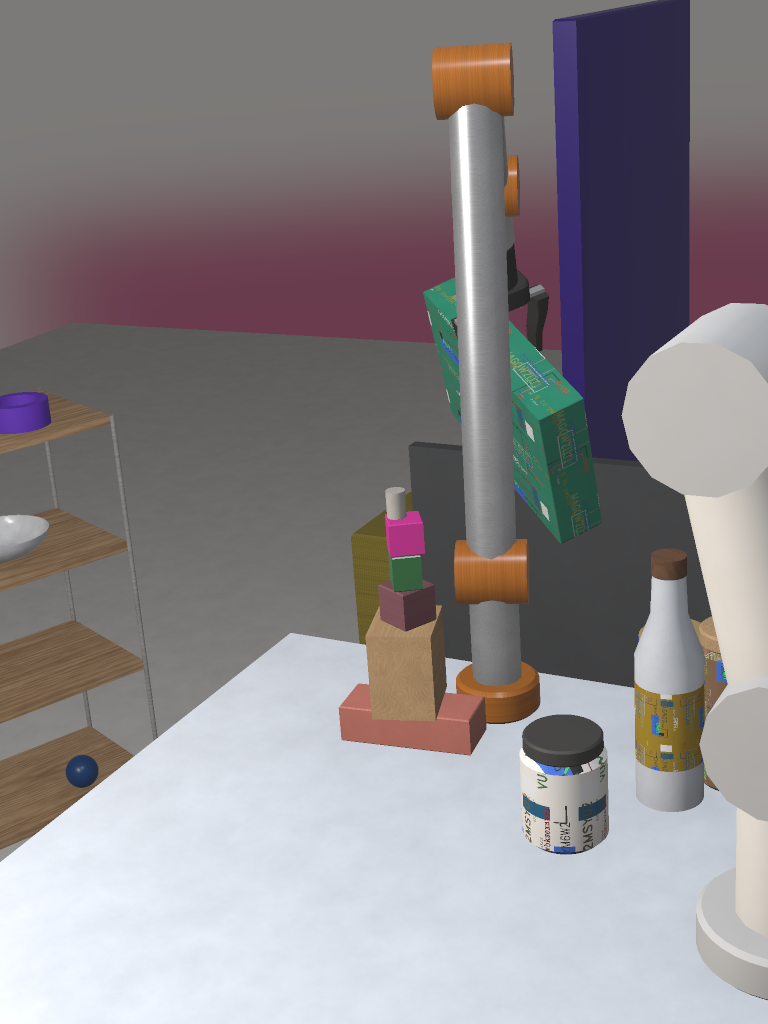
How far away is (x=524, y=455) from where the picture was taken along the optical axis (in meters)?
1.768

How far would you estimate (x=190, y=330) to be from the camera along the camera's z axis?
7.015 meters

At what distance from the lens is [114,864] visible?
130.8 cm

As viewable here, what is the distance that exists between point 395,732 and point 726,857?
0.350 meters

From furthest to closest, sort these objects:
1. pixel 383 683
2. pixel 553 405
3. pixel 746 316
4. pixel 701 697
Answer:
1. pixel 553 405
2. pixel 383 683
3. pixel 701 697
4. pixel 746 316

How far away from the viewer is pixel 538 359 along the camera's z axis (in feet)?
5.656

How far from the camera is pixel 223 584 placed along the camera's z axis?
4.101 metres

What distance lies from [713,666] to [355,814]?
0.343m

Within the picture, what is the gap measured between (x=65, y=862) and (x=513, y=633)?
476 mm

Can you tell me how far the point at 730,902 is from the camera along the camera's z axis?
1.139 meters

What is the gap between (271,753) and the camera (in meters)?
1.473

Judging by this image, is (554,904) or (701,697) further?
(701,697)

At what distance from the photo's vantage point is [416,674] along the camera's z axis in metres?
1.419

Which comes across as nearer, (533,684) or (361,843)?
(361,843)

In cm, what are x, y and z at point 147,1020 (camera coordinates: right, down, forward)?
(-17.4, 37.3, 111.0)

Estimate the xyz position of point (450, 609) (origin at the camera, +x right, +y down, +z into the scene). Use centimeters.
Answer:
(9.0, 13.2, 204.2)

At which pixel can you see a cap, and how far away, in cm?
(396,503), 139.3 cm

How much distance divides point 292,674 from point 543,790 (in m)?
0.448
